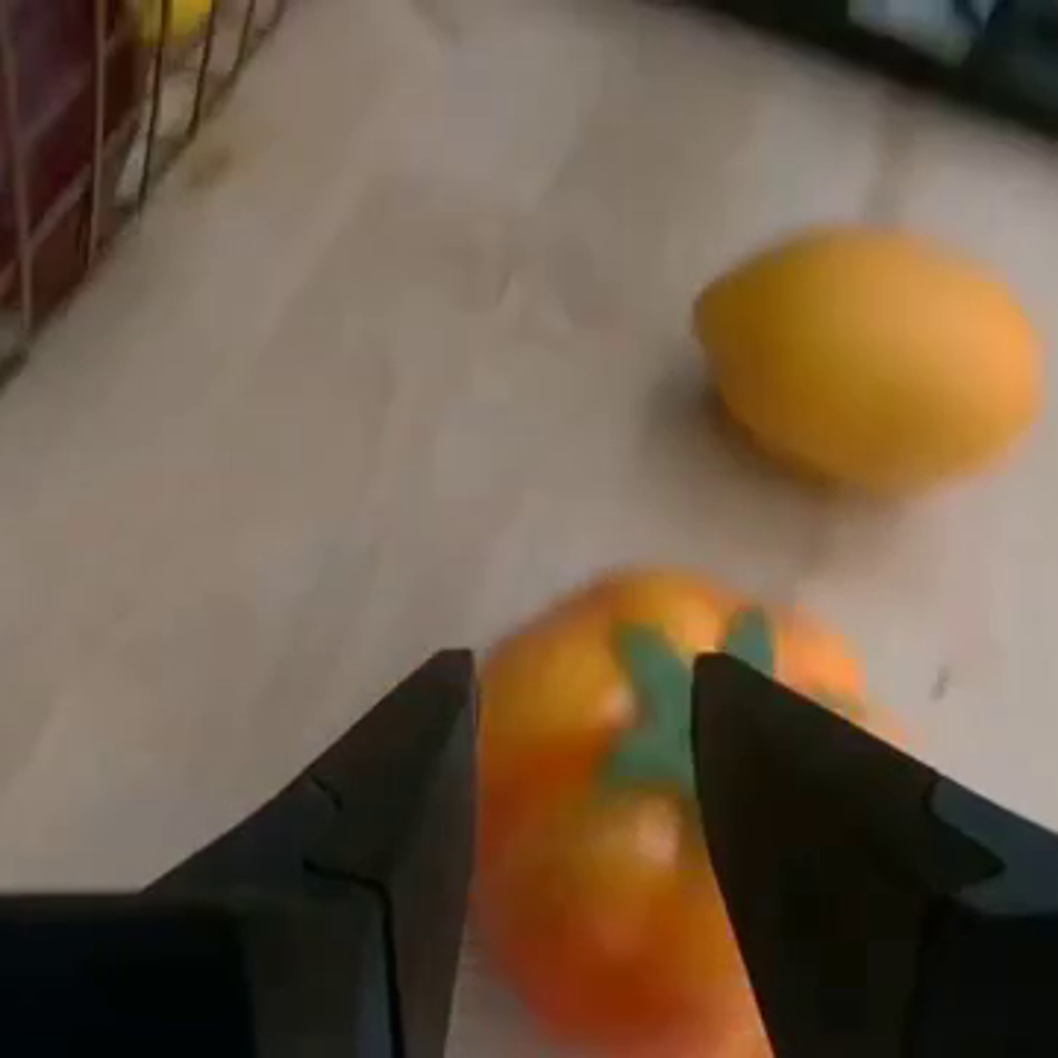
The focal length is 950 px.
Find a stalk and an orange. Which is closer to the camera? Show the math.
Stalk: pixel (659, 706), depth ≈ 13.9 cm
Orange: pixel (865, 351), depth ≈ 20.6 cm
Depths: 13.9 < 20.6
Answer: stalk
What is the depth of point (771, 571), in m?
0.23
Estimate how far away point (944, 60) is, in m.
0.33
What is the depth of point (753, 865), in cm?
8.6
